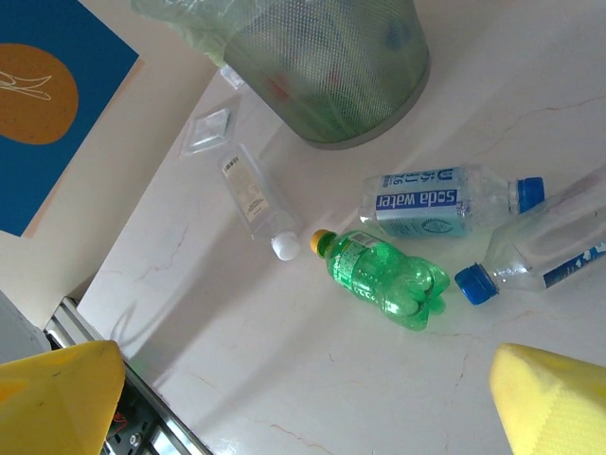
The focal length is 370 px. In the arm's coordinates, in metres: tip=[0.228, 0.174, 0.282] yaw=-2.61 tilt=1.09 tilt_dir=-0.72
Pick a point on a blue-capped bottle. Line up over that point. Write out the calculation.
Blue-capped bottle: at (453, 201)
Where the gripper would land: (480, 419)
Gap right in the picture ≈ 0.022 m (measured in the arm's xy plane; from this camera angle, the point appears left of the landing spot)
Gap up in the picture ≈ 0.168 m
Picture right, in the arm's axes = (cos(yaw), sin(yaw)) = (cos(-2.61), sin(-2.61)) = (-0.862, -0.507)
Picture up, in the arm's axes = (-sin(yaw), cos(yaw)) = (0.507, -0.862)
Move = gap right · picture right + gap up · picture up = 0.022 · (-0.862, -0.507) + 0.168 · (0.507, -0.862) = (0.066, -0.156) m
Target = tip + move = (0.228, 0.174) + (0.066, -0.156) = (0.294, 0.018) m
Distance to move = √(0.066² + (-0.156)²) = 0.169 m
Lined up before moving (within 0.02 m)? 0.169 ≥ 0.02, so no
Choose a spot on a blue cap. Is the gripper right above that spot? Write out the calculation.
Blue cap: at (474, 282)
Where the gripper would land: (480, 419)
Gap right in the picture ≈ 0.024 m
Gap up in the picture ≈ 0.097 m
Picture right, in the arm's axes = (cos(yaw), sin(yaw)) = (cos(-2.61), sin(-2.61)) = (-0.862, -0.507)
Picture up, in the arm's axes = (-sin(yaw), cos(yaw)) = (0.507, -0.862)
Move = gap right · picture right + gap up · picture up = 0.024 · (-0.862, -0.507) + 0.097 · (0.507, -0.862) = (0.028, -0.096) m
Target = tip + move = (0.228, 0.174) + (0.028, -0.096) = (0.256, 0.078) m
Distance to move = √(0.028² + (-0.096)²) = 0.100 m
Lined up (within 0.02 m)? 0.100 ≥ 0.02, so no
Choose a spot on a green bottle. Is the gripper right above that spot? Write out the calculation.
Green bottle: at (404, 284)
Where the gripper would land: (480, 419)
Gap right in the picture ≈ -0.029 m
Gap up in the picture ≈ 0.099 m
Picture right, in the arm's axes = (cos(yaw), sin(yaw)) = (cos(-2.61), sin(-2.61)) = (-0.862, -0.507)
Picture up, in the arm's axes = (-sin(yaw), cos(yaw)) = (0.507, -0.862)
Move = gap right · picture right + gap up · picture up = -0.029 · (-0.862, -0.507) + 0.099 · (0.507, -0.862) = (0.075, -0.071) m
Target = tip + move = (0.228, 0.174) + (0.075, -0.071) = (0.303, 0.103) m
Distance to move = √(0.075² + (-0.071)²) = 0.103 m
Lined up (within 0.02 m)? 0.103 ≥ 0.02, so no
